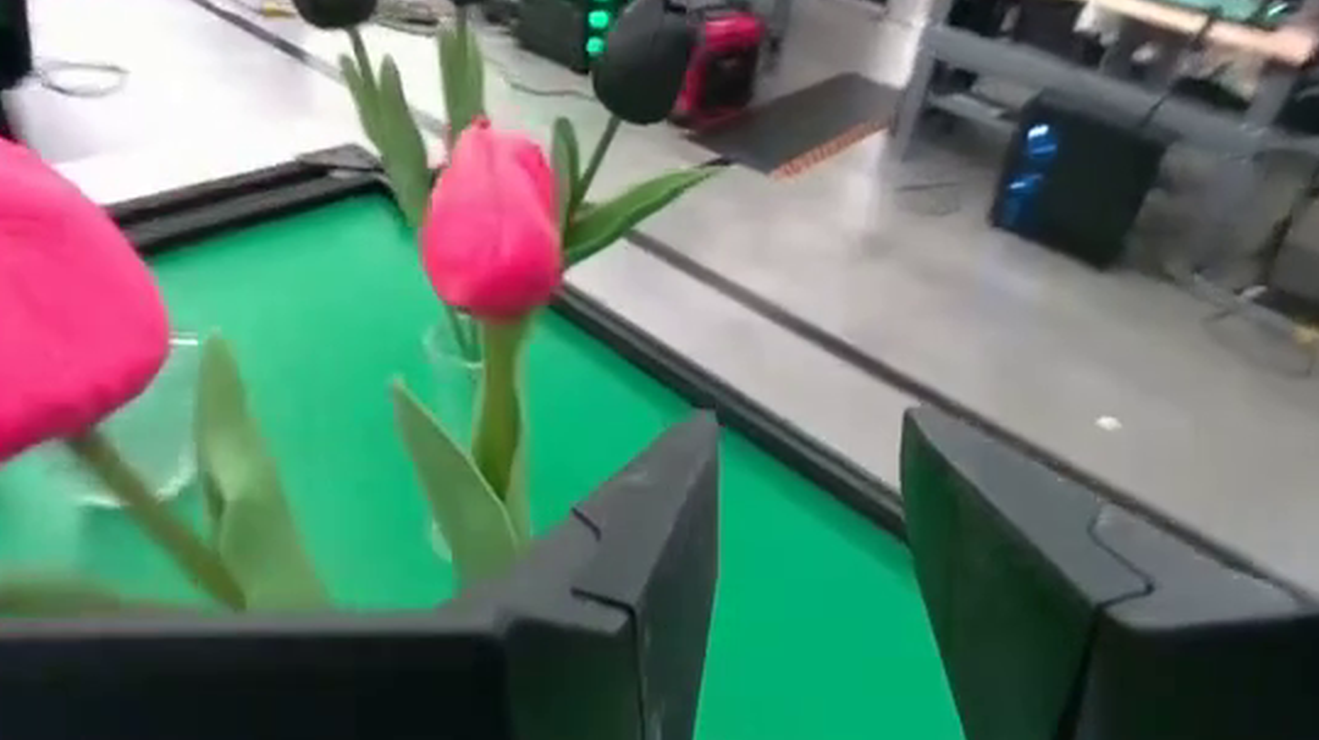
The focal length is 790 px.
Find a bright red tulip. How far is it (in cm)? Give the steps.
Location: (492, 221)
Opposite edges: (490, 128), (490, 321)
Size in the image = 321 - 128 = 193 px
Physical size: about 4.3 cm
Depth = focal length * physical size / size in the image = 790 * 4.3 / 193 = 17.6 cm
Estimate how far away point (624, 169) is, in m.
2.757
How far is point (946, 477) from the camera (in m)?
0.089
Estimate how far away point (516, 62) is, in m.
3.405
